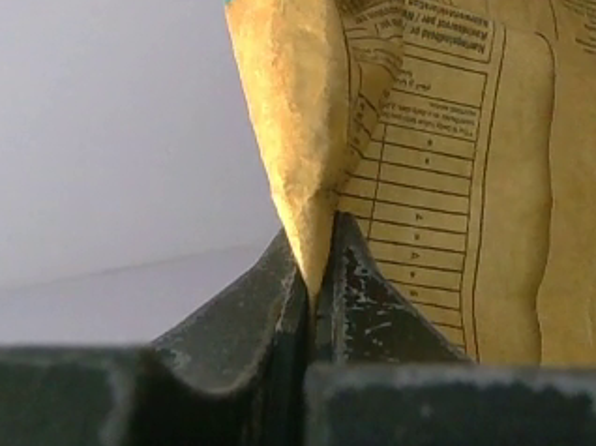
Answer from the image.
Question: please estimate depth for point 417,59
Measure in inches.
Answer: 6.7 in.

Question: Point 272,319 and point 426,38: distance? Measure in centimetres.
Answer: 10.0 cm.

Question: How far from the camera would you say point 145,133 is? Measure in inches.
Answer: 21.0 in.

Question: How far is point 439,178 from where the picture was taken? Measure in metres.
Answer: 0.166 m.

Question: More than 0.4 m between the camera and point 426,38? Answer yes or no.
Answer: No.

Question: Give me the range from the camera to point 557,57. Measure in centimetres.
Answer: 18.9 cm.

